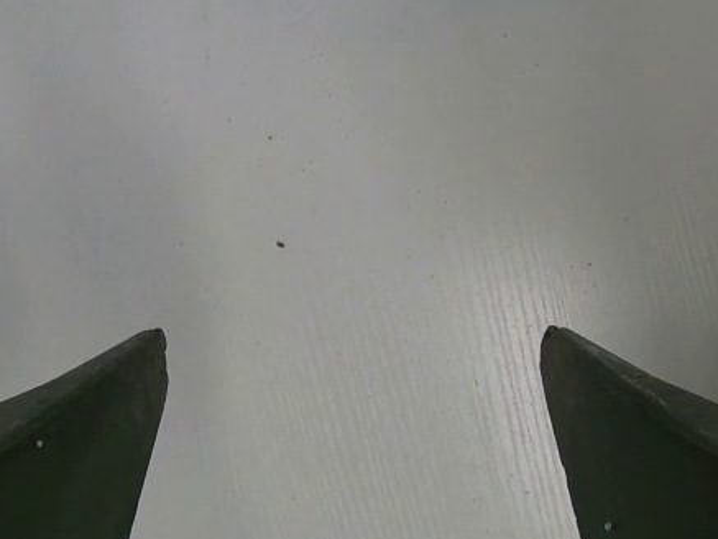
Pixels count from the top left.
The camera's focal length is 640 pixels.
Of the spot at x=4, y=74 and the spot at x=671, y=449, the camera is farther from the spot at x=4, y=74.
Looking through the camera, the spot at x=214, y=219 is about 301mm away.
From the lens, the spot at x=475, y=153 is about 320mm away.
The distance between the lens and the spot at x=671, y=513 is 89mm.
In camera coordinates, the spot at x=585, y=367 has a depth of 122mm.
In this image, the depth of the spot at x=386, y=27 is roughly 315mm.
